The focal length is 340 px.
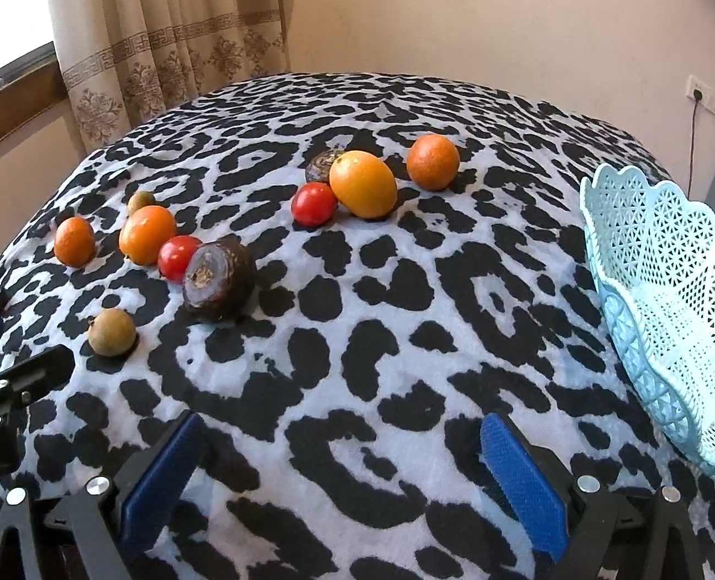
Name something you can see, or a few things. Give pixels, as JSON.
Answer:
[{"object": "light blue lattice basket", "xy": [687, 338]}]

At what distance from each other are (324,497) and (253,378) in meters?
0.060

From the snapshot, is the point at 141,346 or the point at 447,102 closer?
the point at 141,346

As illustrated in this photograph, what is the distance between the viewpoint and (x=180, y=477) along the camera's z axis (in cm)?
8.0

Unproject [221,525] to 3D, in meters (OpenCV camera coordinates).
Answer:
(-0.048, 0.084, 0.094)

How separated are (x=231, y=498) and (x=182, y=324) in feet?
0.314

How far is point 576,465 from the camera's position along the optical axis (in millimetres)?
106

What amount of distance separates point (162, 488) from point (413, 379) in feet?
0.340

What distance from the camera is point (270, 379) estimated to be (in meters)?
0.139

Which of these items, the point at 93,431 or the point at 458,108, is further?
the point at 458,108

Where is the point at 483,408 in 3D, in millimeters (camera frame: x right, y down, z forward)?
(52, 47, 127)

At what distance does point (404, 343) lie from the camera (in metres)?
0.149

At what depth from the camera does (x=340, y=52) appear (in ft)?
3.359

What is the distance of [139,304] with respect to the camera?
17.1cm

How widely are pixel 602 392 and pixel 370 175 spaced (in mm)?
169

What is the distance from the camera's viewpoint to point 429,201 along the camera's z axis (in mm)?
222

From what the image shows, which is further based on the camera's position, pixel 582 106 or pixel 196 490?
pixel 582 106

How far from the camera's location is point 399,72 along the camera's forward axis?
1.010 m
